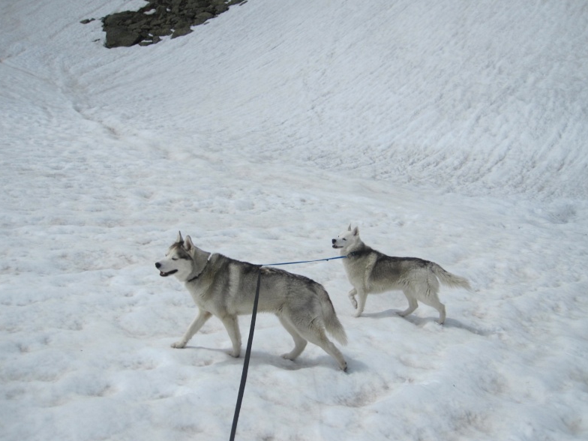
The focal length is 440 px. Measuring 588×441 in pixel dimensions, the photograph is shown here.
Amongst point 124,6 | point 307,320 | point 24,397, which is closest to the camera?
point 24,397

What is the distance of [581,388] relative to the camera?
229 inches

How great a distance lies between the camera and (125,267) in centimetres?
835

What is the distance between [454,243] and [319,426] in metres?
8.68

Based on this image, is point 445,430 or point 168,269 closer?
point 445,430

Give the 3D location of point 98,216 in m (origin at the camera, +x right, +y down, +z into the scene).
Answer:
(-4.80, -0.10, 10.72)

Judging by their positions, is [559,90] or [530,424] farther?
[559,90]

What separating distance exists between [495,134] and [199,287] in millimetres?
19278

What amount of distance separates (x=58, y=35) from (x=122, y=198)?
31.7 meters

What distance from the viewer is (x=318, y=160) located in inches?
780

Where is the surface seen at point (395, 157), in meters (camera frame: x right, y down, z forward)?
(4.70, -2.93, 20.16)

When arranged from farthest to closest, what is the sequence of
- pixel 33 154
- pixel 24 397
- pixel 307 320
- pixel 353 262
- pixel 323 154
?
pixel 323 154
pixel 33 154
pixel 353 262
pixel 307 320
pixel 24 397

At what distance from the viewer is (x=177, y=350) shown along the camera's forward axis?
558cm

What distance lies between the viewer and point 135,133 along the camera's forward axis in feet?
65.3

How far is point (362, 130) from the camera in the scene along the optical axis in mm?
22338

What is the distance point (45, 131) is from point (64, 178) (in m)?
5.99

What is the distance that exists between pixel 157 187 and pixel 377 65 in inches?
727

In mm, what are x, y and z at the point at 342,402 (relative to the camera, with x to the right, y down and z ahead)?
(548, 2060, 4936)

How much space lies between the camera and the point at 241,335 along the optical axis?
240 inches

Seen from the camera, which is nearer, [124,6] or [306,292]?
[306,292]

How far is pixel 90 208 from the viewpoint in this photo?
11.2 metres

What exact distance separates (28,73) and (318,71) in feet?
60.9

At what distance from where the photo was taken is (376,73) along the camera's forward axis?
26.5m
